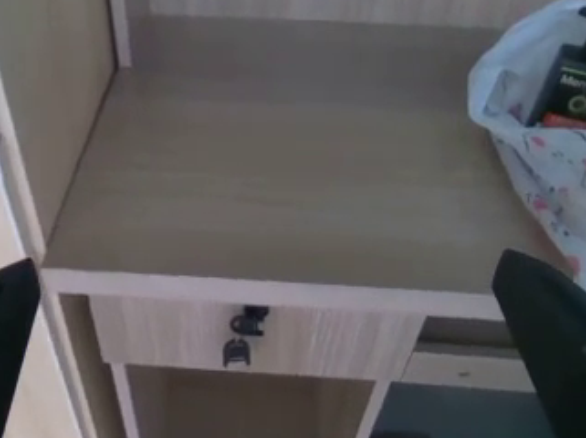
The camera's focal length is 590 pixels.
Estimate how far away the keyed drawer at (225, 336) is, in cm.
52.8
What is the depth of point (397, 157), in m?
0.560
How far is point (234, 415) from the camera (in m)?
1.051
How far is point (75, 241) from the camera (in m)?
0.489
